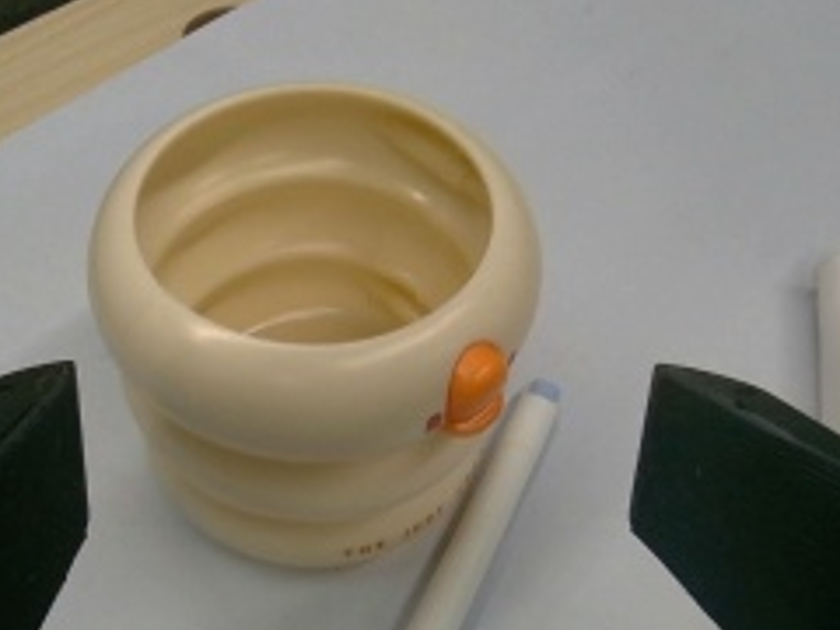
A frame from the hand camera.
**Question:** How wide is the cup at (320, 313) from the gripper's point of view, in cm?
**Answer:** A grasp on the cup at (320, 313) requires a jaw opening of about 8.8 centimeters.

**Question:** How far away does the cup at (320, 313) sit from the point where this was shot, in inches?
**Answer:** Seen from the camera, the cup at (320, 313) lies at a depth of 8.9 inches.

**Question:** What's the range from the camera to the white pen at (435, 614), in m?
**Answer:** The white pen at (435, 614) sits 0.211 meters from the camera.

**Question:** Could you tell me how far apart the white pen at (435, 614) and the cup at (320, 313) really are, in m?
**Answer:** Straight-line distance, the white pen at (435, 614) to the cup at (320, 313): 0.092 meters.

